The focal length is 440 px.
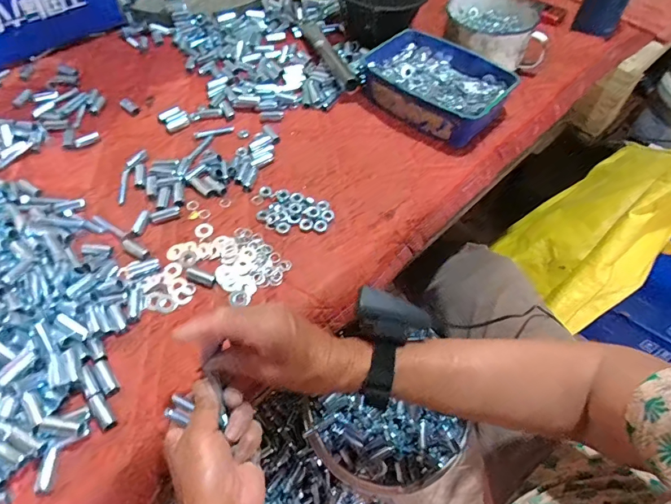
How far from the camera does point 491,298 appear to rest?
2.063 feet

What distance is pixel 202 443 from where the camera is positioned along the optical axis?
0.336 meters

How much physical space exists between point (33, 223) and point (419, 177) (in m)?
0.481

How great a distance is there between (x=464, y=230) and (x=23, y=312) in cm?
96.1

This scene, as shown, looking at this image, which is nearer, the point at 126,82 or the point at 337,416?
the point at 337,416

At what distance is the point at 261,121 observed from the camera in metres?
0.644

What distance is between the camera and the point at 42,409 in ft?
1.282

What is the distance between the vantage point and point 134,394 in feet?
1.376

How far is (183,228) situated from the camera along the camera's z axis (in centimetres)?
53.9

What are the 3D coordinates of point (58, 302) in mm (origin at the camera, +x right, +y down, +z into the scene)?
(-284, 51, 446)

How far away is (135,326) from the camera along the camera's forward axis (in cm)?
46.1

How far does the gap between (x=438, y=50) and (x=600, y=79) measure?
13.57 inches

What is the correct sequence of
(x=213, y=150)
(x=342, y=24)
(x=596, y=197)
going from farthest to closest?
1. (x=596, y=197)
2. (x=342, y=24)
3. (x=213, y=150)

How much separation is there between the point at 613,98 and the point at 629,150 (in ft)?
0.500

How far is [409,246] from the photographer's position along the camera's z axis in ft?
1.833

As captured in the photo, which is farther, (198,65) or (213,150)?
(198,65)

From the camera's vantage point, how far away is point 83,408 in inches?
15.71

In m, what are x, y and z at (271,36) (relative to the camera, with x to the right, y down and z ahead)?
(-0.112, -0.379, 0.766)

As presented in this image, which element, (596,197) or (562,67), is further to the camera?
(596,197)

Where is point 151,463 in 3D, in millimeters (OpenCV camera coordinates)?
(-171, 196, 405)

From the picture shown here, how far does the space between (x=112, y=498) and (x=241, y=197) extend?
0.350m

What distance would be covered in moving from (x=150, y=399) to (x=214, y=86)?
48.5 cm

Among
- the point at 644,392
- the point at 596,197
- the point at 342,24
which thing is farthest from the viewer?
the point at 596,197
